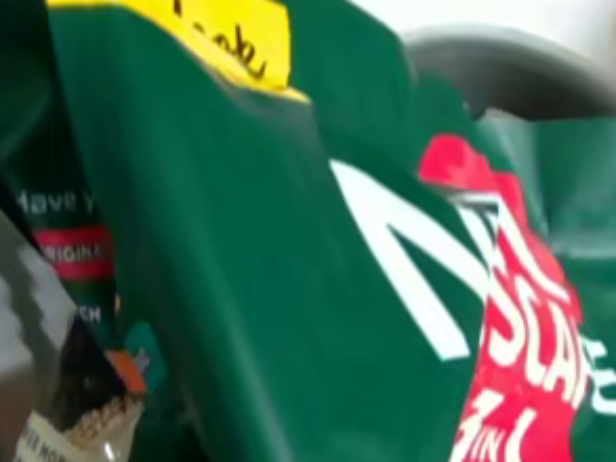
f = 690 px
Query: Which is nearest the camera out of the spot at pixel (36,284) and the spot at pixel (535,95)?
Result: The spot at pixel (36,284)
Query: Estimate how far from the lens the spot at pixel (547,72) is.
Result: Around 36.4 centimeters
Query: is the spot at pixel (469,22) closer than 30 centimeters to the camera
Reply YES or NO.
Result: NO
Query: Tell me the distance from the camera to the spot at pixel (614,76).
Result: Around 78.0 centimeters
Query: depth from camera for the spot at pixel (593,11)
Result: Around 65.1 centimeters
Query: How much distance lies between the spot at pixel (469,22) and the spot at pixel (547,72), point to point?
Result: Around 20.4 centimeters
